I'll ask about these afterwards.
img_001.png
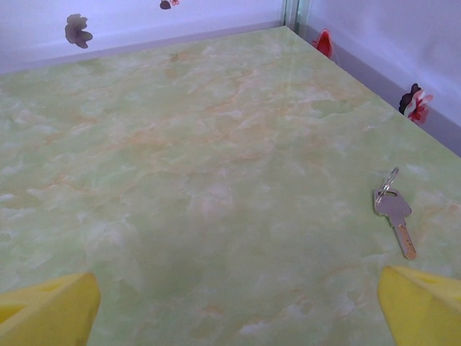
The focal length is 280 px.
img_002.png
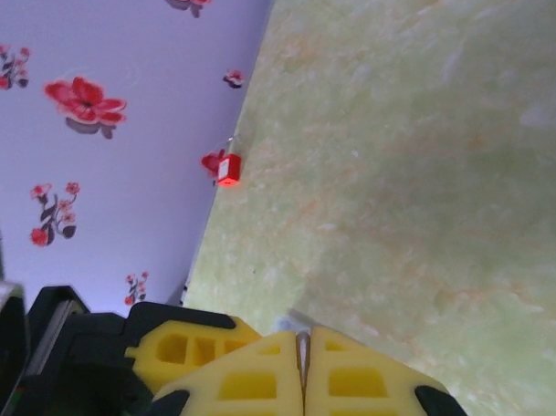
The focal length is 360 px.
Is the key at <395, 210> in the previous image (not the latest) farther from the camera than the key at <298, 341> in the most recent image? Yes.
